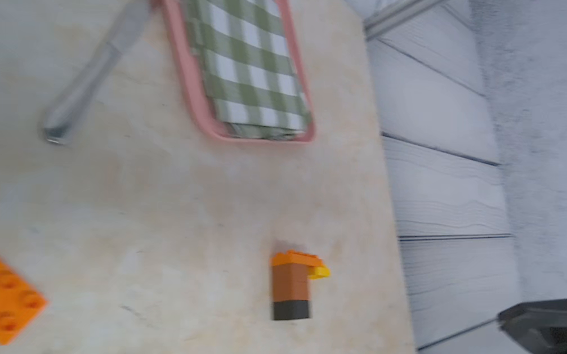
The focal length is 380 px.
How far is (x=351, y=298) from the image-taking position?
547 millimetres

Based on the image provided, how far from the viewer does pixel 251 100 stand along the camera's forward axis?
0.446 meters

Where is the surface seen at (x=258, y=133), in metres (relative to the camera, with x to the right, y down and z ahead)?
(-0.025, -0.042, 0.446)

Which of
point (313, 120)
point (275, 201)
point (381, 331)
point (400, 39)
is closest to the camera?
point (275, 201)

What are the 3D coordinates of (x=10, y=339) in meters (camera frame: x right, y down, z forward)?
(-0.156, 0.089, 0.224)

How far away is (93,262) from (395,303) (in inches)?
21.58

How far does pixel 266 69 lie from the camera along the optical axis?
48.5 cm

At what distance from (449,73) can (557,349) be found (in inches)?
25.99

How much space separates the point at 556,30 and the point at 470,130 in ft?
0.692

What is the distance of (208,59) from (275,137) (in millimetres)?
112

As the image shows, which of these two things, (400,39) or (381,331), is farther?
(400,39)

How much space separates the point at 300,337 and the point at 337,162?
0.276 meters

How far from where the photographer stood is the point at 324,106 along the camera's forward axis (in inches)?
24.53

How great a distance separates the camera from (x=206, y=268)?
0.357 meters

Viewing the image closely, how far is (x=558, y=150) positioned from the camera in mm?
642

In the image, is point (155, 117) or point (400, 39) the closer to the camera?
point (155, 117)

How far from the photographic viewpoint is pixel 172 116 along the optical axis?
1.226ft

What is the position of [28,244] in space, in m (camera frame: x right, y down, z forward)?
(-0.161, 0.043, 0.255)

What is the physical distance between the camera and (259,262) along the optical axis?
0.414 meters

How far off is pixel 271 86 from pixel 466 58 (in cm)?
45.4

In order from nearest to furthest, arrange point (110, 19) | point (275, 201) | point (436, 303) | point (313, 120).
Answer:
point (110, 19), point (275, 201), point (313, 120), point (436, 303)

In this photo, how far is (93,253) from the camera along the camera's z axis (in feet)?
0.929
